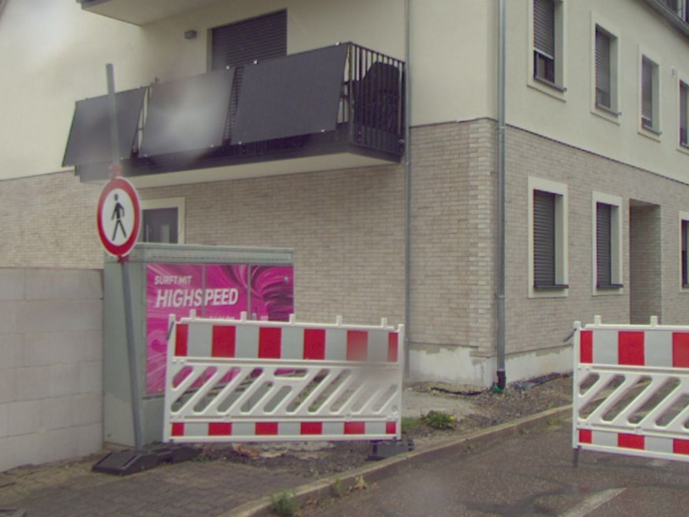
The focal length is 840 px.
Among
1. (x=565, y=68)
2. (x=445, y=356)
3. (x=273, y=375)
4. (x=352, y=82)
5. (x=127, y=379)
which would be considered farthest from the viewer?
(x=565, y=68)

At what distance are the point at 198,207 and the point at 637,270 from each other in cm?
893

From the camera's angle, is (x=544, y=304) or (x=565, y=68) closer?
(x=544, y=304)

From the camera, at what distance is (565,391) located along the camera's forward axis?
11.0 meters

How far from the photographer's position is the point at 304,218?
12682 mm

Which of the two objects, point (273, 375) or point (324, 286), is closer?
point (273, 375)

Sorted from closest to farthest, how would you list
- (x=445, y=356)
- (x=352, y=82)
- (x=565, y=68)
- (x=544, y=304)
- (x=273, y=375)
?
(x=273, y=375) < (x=352, y=82) < (x=445, y=356) < (x=544, y=304) < (x=565, y=68)

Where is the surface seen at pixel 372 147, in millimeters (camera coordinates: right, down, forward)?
(359, -1413, 11156)

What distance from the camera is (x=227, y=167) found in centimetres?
1224

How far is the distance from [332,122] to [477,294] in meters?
2.82

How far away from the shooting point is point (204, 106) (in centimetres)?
1187

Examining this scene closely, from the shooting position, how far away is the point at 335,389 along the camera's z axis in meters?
10.5

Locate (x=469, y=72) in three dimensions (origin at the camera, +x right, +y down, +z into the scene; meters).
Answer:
(1.60, -2.34, 11.13)

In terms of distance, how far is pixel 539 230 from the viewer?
41.0 feet

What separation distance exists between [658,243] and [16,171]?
13171mm

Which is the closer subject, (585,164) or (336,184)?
(336,184)

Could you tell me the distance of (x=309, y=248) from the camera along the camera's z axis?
12.6m

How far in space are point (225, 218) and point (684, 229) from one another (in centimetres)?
991

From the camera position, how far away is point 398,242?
38.2ft

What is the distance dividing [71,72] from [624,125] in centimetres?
1043

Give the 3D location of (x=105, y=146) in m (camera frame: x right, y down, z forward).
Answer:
(-3.78, -1.70, 12.99)

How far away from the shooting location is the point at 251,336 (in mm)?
6789

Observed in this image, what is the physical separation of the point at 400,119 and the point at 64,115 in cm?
799
